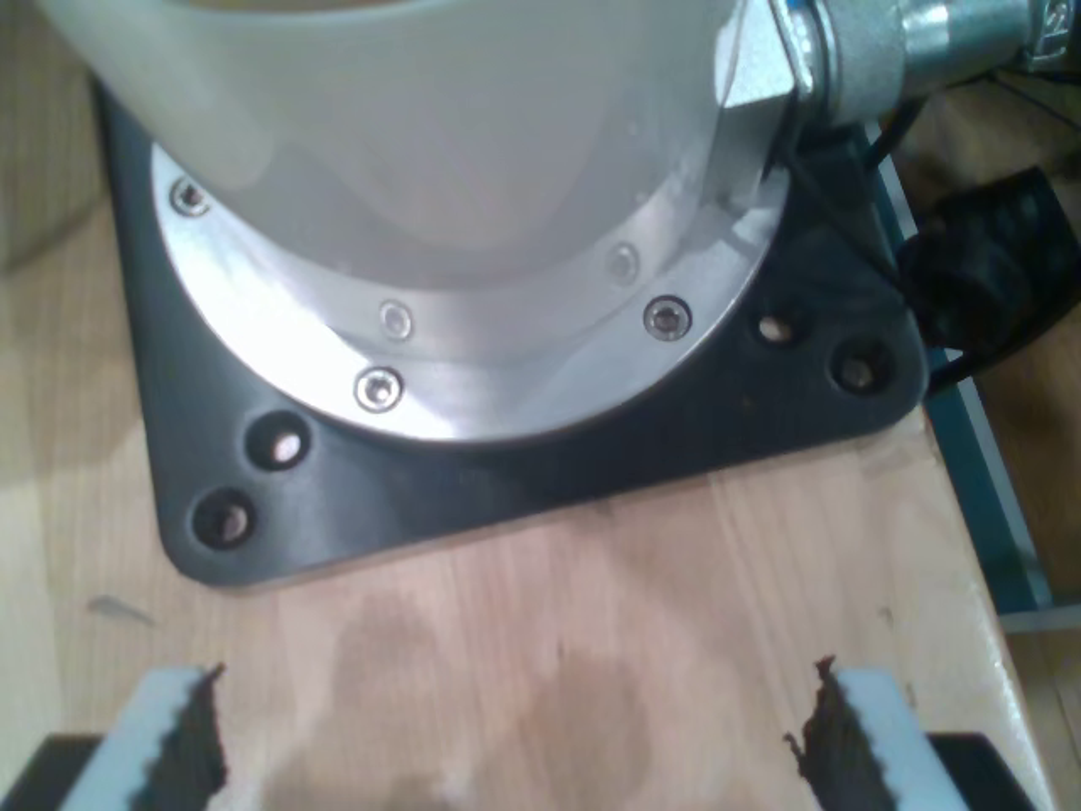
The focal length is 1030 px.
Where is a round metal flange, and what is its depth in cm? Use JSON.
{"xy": [445, 370], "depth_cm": 18.6}
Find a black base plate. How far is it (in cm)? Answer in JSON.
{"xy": [242, 522], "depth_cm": 19.6}
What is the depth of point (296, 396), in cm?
18.7
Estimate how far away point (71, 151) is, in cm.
22.0
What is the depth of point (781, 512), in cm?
19.4
